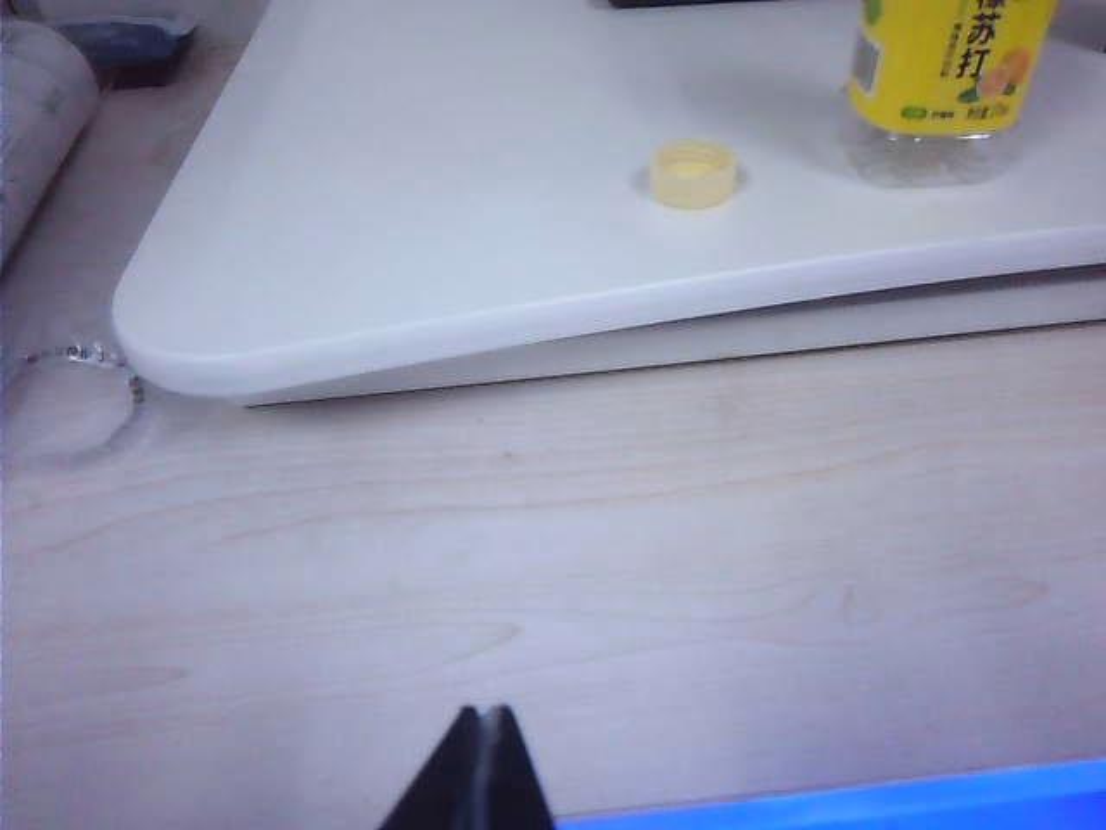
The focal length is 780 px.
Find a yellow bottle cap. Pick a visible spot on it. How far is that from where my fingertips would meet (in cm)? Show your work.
Where the fingertips would meet: at (490, 731), depth ≈ 9.5 cm
Yellow bottle cap: at (695, 173), depth ≈ 30.0 cm
Ahead = object depth - fingertip depth = 30.0 - 9.5 = 20.5 cm
Right of the fingertips ≈ 5.8 cm
Down from the fingertips ≈ -13.1 cm
Straight-line distance = sqrt(ahead^2 + right^2 + down^2) = sqrt(20.5^2 + 5.8^2 + (-13.1)^2) = 25.0 cm
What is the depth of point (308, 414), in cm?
30.8
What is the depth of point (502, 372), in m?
0.304
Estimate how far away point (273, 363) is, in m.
0.249
